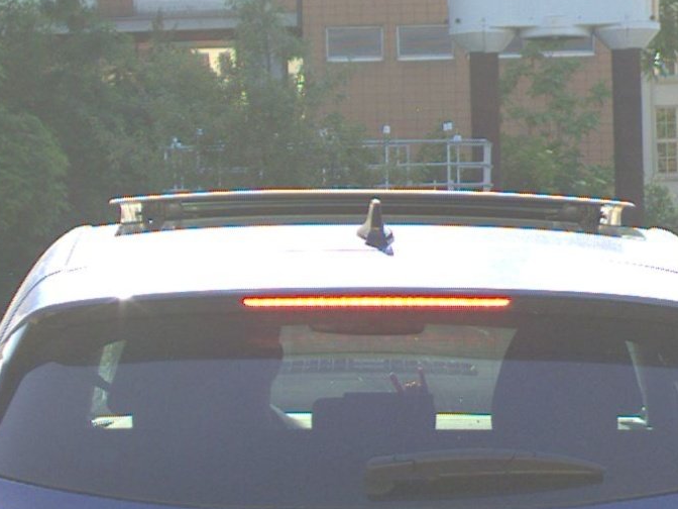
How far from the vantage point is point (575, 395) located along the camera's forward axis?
16.7ft

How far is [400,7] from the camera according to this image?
79578 mm

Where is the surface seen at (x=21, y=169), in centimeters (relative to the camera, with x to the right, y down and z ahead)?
(-490, -130, 5374)

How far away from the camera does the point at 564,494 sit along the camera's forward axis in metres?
4.90

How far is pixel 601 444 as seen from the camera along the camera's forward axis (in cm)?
508

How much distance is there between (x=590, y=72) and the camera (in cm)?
6835

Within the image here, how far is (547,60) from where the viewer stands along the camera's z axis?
6727 centimetres

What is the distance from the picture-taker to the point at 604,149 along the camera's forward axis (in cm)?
6406

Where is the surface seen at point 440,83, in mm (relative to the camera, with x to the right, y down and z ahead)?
(2322, -3910, 79560)

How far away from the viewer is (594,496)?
4.98 metres

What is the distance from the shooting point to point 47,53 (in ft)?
208
